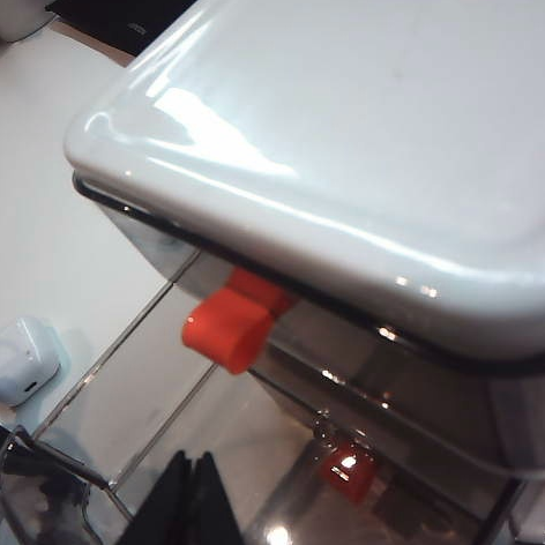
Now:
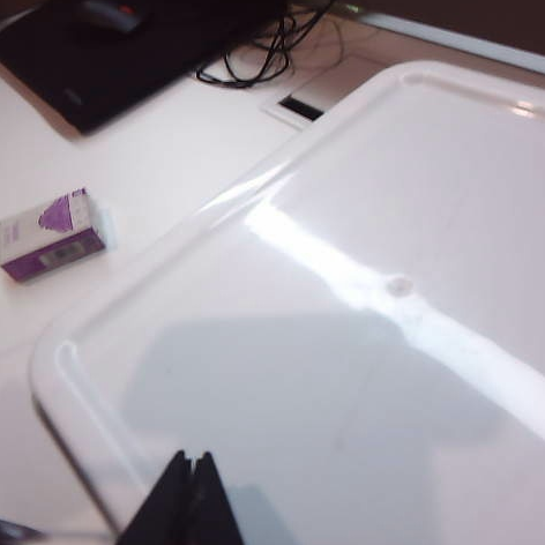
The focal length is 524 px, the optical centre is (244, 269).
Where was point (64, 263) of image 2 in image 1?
hidden
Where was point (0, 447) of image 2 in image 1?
[100, 320]
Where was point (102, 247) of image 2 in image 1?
hidden
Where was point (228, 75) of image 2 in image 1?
out of view
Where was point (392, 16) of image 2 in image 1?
out of view
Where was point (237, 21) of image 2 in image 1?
out of view
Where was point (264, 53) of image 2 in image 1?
out of view
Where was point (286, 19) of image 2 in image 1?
out of view
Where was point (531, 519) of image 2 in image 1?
out of view
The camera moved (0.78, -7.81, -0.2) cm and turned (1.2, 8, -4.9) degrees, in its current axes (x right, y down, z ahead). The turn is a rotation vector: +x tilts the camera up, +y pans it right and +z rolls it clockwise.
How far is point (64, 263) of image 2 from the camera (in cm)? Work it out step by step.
In image 1: hidden, so can't triangulate
Depth ≈ 41.1 cm
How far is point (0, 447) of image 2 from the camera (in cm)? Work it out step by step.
In image 1: (100, 320)
Lens distortion: small
Corrected for the turn = (100, 320) rotated by (-1.2, -8, 4.9) degrees = (13, 318)
Disparity in y = 318 - 447 = -129 px
Pixels from centre = 318 - 269 = 49 px
Depth = (focal length × move down - pixels from centre × move ahead) / disparity = (524 × (-7.81) - 49 × (-0.2)) / (-129) = (-4092.44 - (-9.8)) / (-129) = -4082.64 / (-129) = 31.6 cm
